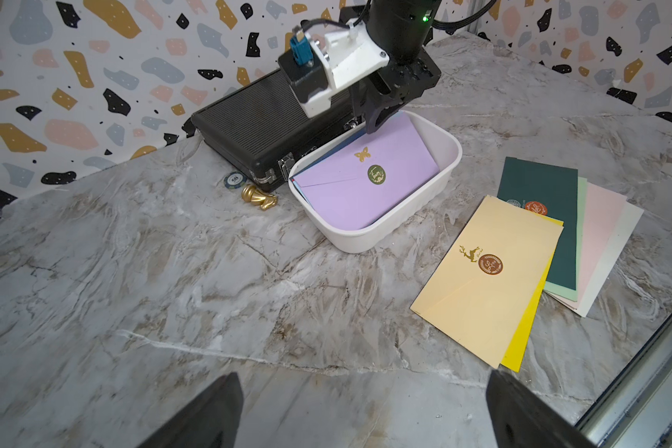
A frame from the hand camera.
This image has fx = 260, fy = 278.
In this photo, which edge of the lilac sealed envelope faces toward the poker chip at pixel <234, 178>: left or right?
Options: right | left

left

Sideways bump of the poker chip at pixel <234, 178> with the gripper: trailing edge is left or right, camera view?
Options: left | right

right

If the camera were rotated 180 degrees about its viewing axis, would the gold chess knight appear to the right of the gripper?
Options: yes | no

yes

